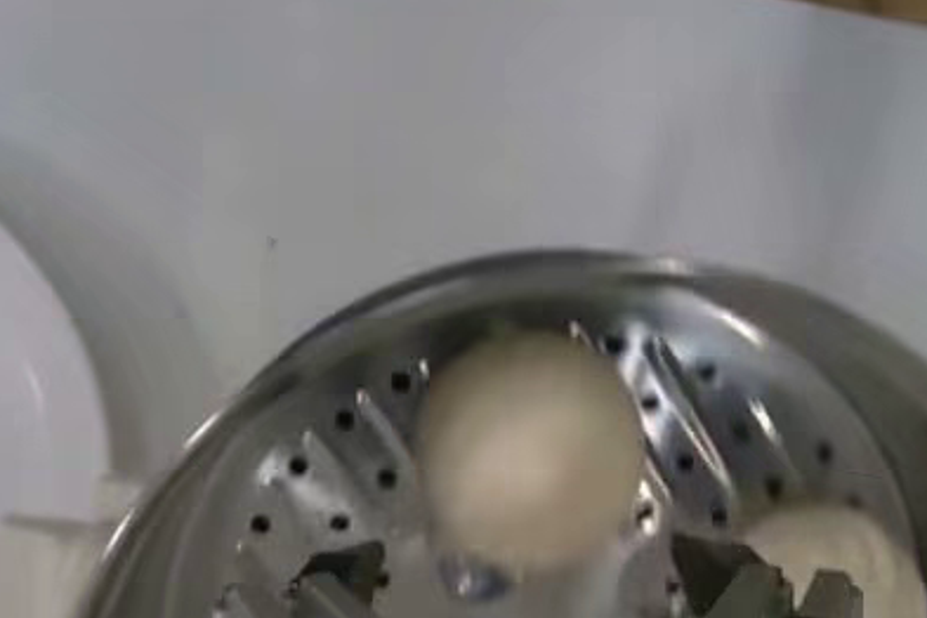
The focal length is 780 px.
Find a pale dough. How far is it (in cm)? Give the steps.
Position in the image: (529, 439)
Edges: (530, 333), (530, 569)
Apparent size = 569 − 333 = 236 px
Physical size ≈ 7.2 cm
Depth = focal length × physical size ÷ apparent size = 780 × 7.2 ÷ 236 = 23.8 cm
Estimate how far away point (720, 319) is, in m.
0.259
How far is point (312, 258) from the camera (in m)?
0.394
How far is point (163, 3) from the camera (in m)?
0.367
